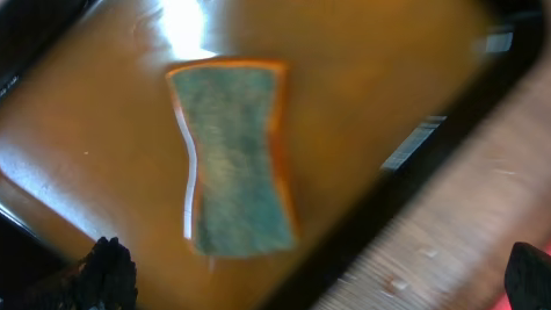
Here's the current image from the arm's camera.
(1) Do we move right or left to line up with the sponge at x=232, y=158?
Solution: I'm going with left.
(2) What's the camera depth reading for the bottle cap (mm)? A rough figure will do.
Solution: I can't see the bottle cap here.
